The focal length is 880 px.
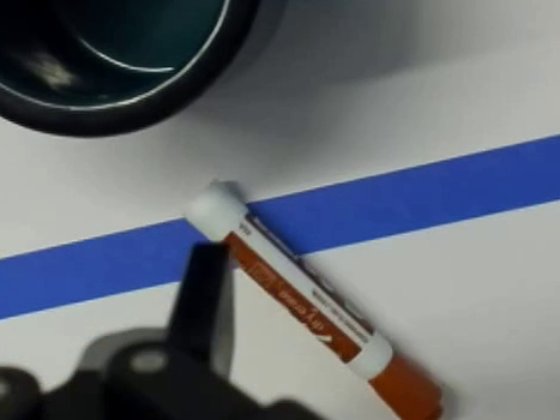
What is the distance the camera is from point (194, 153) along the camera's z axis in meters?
0.333

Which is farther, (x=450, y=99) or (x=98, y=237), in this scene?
(x=98, y=237)

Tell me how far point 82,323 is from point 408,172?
0.142 meters

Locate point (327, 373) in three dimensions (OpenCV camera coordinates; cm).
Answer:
(1.9, 6.4, 34.6)

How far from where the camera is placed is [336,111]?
32.3 cm

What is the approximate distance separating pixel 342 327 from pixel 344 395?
1.34 inches

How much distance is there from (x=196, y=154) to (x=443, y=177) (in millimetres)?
93

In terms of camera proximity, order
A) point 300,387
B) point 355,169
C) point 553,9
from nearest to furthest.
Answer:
point 553,9 → point 355,169 → point 300,387

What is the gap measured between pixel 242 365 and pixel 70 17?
14.8 centimetres

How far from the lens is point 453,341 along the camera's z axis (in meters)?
0.336

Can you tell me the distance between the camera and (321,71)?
0.320 meters

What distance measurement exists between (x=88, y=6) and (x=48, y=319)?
0.126 metres

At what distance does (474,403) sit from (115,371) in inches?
9.88

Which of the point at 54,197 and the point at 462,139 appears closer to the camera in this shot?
the point at 462,139

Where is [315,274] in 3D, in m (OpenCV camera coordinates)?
(0.014, 0.024, 0.335)

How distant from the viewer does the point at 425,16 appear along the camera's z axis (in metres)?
0.311

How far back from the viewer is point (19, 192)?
0.344 metres

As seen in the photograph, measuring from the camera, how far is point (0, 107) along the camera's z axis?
0.793ft

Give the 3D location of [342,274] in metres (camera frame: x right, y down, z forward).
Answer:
(0.024, 0.024, 0.336)

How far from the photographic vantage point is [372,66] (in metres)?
0.317

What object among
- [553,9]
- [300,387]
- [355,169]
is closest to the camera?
[553,9]

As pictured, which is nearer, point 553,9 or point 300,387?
point 553,9

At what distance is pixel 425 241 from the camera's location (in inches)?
12.94
